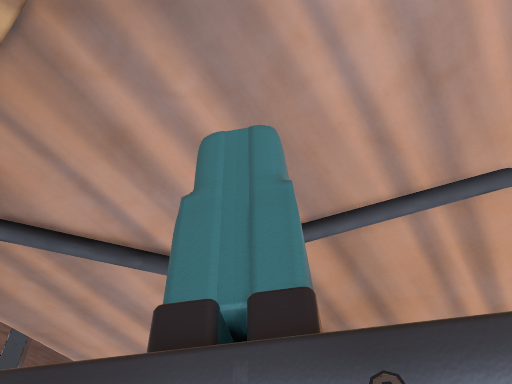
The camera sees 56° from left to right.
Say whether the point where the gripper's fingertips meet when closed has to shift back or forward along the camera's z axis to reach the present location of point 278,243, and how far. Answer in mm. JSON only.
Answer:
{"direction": "back", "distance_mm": 44}

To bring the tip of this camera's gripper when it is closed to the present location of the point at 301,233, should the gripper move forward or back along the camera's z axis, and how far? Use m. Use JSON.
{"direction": "back", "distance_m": 0.040}

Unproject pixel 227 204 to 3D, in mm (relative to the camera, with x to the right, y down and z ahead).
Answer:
(-6, 3, 99)

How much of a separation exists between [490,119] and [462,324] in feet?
0.882

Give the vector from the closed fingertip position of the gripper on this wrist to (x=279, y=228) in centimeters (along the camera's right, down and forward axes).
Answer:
(0.6, 0.9, -4.1)

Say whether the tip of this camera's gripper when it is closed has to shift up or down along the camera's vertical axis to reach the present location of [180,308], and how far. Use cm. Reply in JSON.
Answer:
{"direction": "down", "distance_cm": 2.2}

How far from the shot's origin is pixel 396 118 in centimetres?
29.5

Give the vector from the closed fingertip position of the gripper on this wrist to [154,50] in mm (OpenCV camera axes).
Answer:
(-55, -75, 130)

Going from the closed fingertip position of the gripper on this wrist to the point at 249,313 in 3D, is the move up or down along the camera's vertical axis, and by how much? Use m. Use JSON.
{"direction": "down", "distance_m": 0.022}

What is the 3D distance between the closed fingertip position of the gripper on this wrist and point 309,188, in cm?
20.6

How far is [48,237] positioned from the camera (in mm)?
352

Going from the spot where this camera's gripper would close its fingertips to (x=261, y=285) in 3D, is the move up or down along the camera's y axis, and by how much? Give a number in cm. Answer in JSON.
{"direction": "down", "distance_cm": 1.8}

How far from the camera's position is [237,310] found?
0.081 metres

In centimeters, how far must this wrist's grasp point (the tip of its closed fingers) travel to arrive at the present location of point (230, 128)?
17.1

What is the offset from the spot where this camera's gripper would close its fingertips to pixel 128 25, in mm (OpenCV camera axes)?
(-66, -85, 120)

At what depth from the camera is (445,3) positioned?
24.6 cm

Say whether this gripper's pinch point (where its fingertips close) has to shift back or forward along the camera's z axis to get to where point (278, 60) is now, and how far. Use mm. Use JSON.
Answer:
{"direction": "forward", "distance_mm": 135}

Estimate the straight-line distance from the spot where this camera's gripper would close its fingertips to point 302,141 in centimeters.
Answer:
18.0

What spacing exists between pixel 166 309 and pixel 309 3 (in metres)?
0.206

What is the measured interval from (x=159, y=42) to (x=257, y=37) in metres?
0.053
